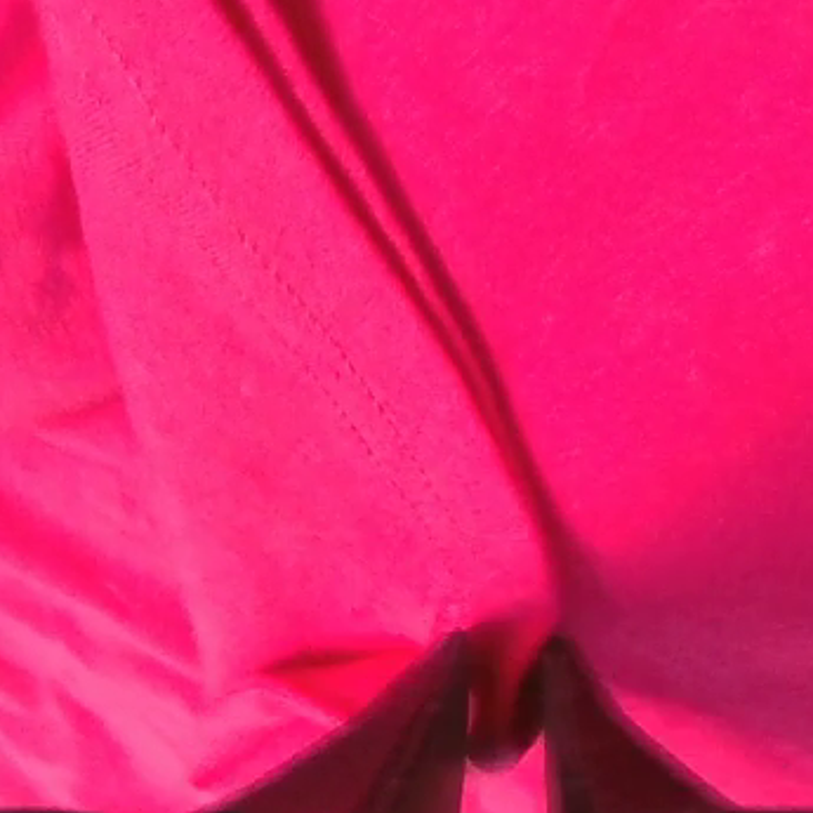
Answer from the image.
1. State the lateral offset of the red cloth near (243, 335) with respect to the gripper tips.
It's 1.5 inches left.
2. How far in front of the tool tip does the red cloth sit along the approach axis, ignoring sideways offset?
1.2 inches along the approach axis.
